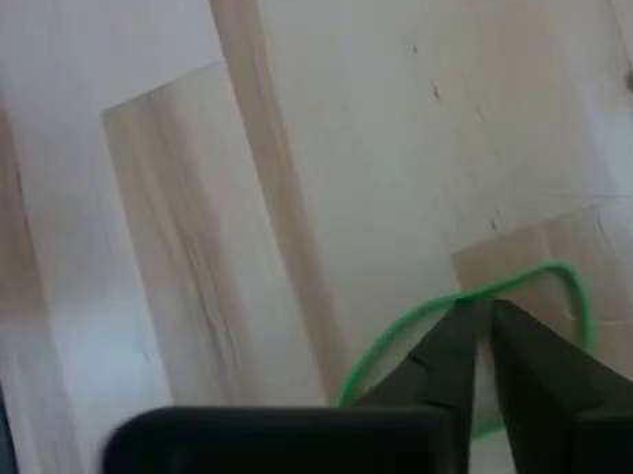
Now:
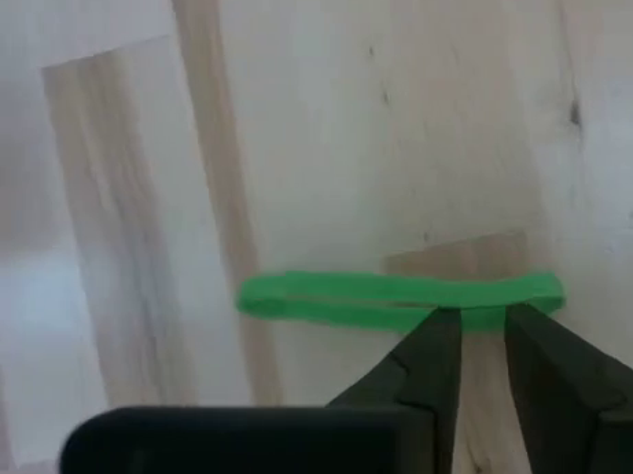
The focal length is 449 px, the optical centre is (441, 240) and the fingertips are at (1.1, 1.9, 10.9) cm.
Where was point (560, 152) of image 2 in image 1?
[620, 121]
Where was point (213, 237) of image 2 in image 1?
[276, 256]
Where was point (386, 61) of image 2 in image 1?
[431, 57]
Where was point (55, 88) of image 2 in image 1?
[115, 130]
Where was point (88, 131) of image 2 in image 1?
[147, 166]
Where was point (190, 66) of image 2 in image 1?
[241, 87]
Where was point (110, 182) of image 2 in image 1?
[171, 216]
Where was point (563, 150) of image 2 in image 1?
[624, 118]
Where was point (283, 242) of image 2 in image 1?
[344, 251]
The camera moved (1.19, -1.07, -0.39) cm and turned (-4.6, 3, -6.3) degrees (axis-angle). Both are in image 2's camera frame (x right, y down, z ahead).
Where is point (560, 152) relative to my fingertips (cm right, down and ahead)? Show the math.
Match in image 1: (620, 121)
Lens distortion: small
With the camera's turn undone = (620, 121) rotated by (4.6, -3, 6.3) degrees = (611, 104)
Disparity in x = 611 - 560 = 51 px
Pixels from centre = 611 - 441 = 170 px
Depth = (focal length * move right - pixels from centre * move ahead) / disparity = (449 * 1.19 - 170 * (-0.39)) / 51 = (534.31 - (-66.3)) / 51 = 600.61 / 51 = 11.8 cm
Right of the camera = (x - centre x) * depth / focal length = (560 - 441) * 11.8 / 449 = 3.1 cm
Down from the camera = (y - centre y) * depth / focal length = (152 - 240) * 11.8 / 449 = -2.3 cm
Offset = (right, down, depth) - fingertips = (3.1, -2.3, 11.8) - (1.1, 1.9, 10.9) = (2.0, -4.2, 0.9) cm
Would the fingertips close on that exact spot? no
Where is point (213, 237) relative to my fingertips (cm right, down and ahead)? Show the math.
Match in image 1: (276, 256)
Lens distortion: small
With the camera's turn undone = (276, 256) rotated by (4.6, -3, 6.3) degrees = (250, 200)
Disparity in x = 250 - 213 = 37 px
Pixels from centre = 250 - 441 = -191 px
Depth = (focal length * move right - pixels from centre * move ahead) / disparity = (449 * 1.19 - (-191) * (-0.39)) / 37 = (534.31 - 74.49) / 37 = 459.82 / 37 = 12.4 cm
Right of the camera = (x - centre x) * depth / focal length = (213 - 441) * 12.4 / 449 = -6.3 cm
Down from the camera = (y - centre y) * depth / focal length = (237 - 240) * 12.4 / 449 = -0.1 cm
Offset = (right, down, depth) - fingertips = (-6.3, -0.1, 12.4) - (1.1, 1.9, 10.9) = (-7.4, -2.0, 1.5) cm
Would the fingertips close on that exact spot? no
